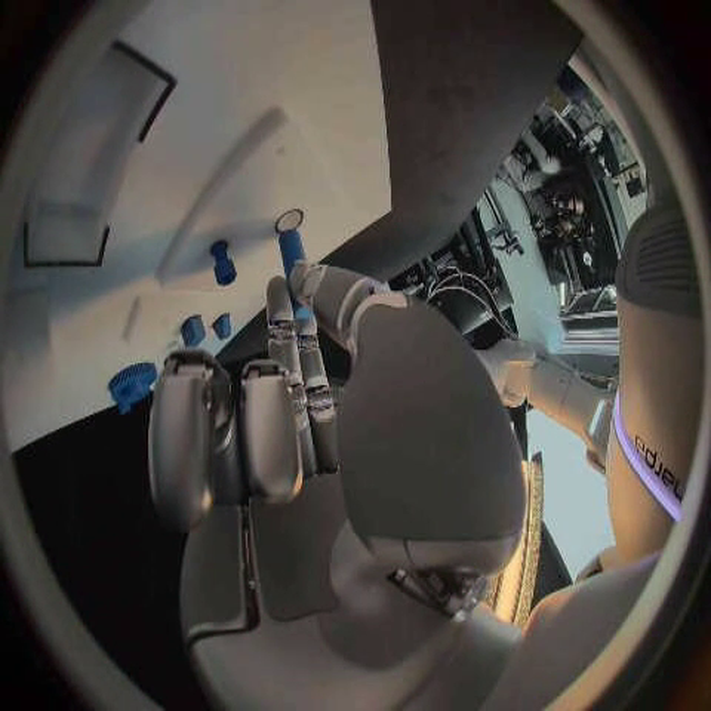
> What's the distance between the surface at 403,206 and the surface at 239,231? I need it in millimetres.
187 mm
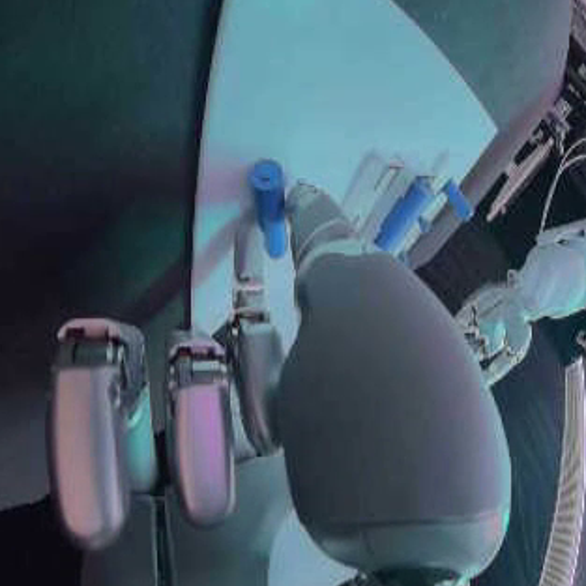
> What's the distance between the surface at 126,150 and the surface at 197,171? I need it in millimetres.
29 mm
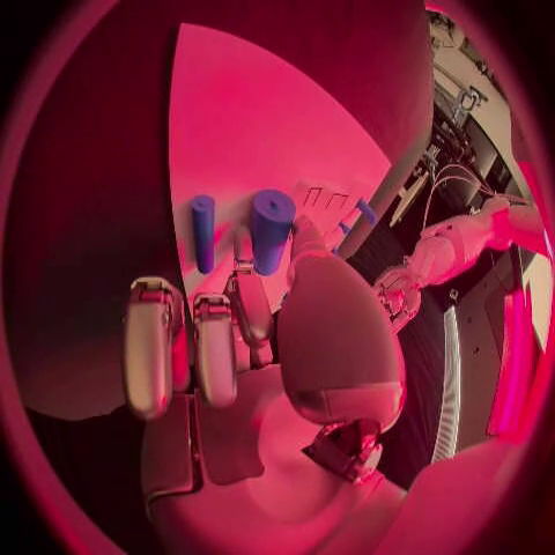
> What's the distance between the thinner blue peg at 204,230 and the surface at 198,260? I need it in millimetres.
27 mm
